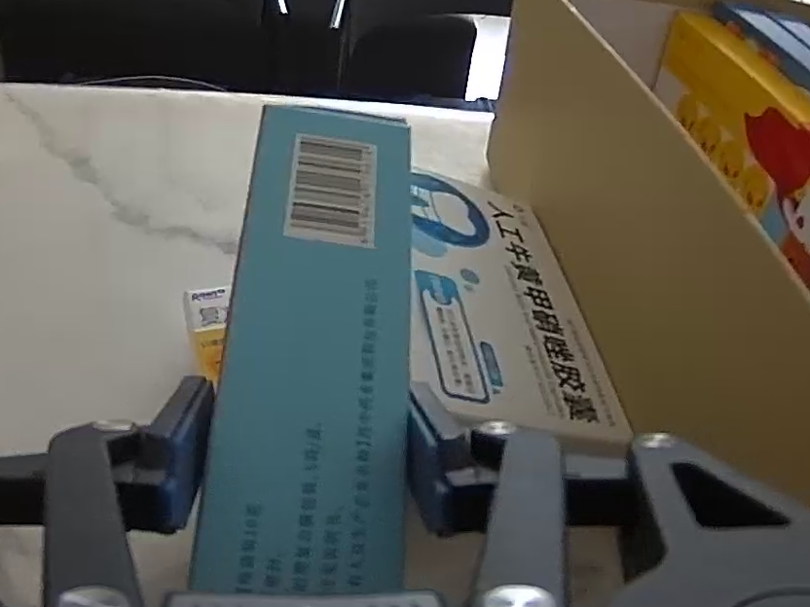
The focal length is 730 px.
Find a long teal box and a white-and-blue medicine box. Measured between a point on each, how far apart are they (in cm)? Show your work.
Long teal box: at (316, 306), depth ≈ 14.4 cm
White-and-blue medicine box: at (506, 306), depth ≈ 23.2 cm
Offset across the image ≈ 6.5 cm
Depth offset = 23.2 - 14.4 = 8.8 cm
Straight-line distance = √(offset across the image² + depth offset²) = √(6.5² + 8.8²) = 10.9 cm
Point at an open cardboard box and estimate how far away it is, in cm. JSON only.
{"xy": [672, 248], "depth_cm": 18.5}
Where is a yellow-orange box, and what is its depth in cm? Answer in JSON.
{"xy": [808, 229], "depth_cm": 23.7}
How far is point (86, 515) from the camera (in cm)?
7.6
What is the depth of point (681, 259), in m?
0.181
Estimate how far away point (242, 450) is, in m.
0.125
